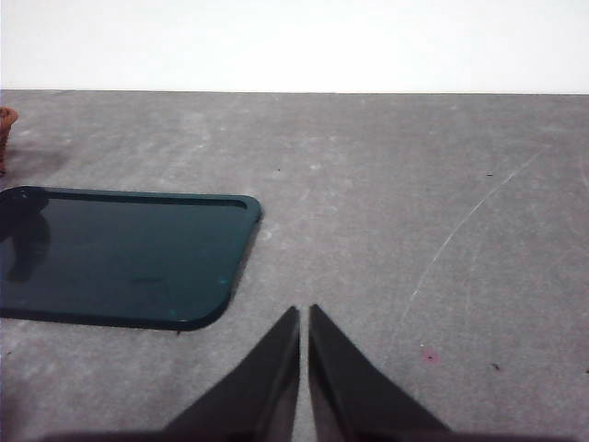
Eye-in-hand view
farthest of the spot at pixel [461, 70] and the spot at pixel [349, 261]:
the spot at pixel [461, 70]
farthest of the spot at pixel [51, 397] and the spot at pixel [155, 268]:
the spot at pixel [155, 268]
farthest of the spot at pixel [144, 51] and the spot at pixel [293, 274]:
the spot at pixel [144, 51]
measured depth of the spot at pixel [132, 328]:
274 millimetres
Euclidean distance the spot at pixel [144, 51] to the spot at pixel [155, 268]:
501 millimetres
dist the spot at pixel [349, 261] to the spot at pixel [461, 70]:
464 millimetres
